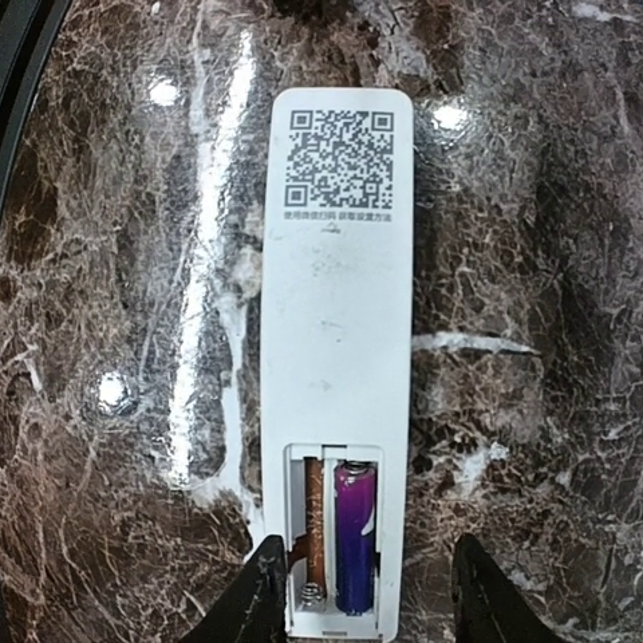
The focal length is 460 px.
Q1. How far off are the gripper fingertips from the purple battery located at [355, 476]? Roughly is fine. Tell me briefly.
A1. Roughly 2cm.

